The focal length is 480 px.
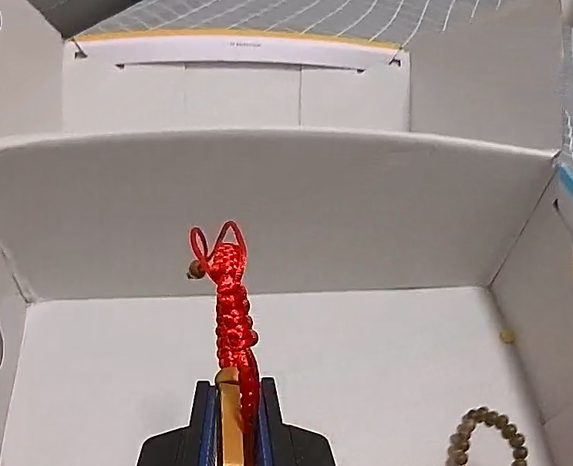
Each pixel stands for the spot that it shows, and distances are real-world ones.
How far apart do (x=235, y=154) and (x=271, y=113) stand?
227 millimetres

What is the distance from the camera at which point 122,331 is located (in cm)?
26.3

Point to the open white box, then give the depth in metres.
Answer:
(260, 211), 0.249 metres

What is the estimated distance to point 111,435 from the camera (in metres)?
0.216

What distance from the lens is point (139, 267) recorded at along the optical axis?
263 millimetres

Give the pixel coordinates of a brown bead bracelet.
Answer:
(491, 439)

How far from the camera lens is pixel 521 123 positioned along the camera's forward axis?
0.289 meters

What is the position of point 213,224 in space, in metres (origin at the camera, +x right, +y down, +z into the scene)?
(-0.039, -0.005, 0.249)

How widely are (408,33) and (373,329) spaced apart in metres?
0.677

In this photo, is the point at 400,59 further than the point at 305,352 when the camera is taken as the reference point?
Yes

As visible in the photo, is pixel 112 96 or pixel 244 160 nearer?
pixel 244 160

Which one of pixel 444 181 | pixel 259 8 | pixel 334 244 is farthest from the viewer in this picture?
pixel 259 8

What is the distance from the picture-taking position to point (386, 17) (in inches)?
32.91

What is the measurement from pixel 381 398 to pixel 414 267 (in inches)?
3.51

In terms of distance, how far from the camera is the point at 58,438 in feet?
0.687

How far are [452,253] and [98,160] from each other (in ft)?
0.720

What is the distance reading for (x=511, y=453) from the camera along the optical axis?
0.235m

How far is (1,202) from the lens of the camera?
0.211 metres

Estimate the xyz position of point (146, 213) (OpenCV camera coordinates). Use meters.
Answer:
(-0.071, -0.011, 0.236)

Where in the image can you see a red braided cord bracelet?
(234, 298)
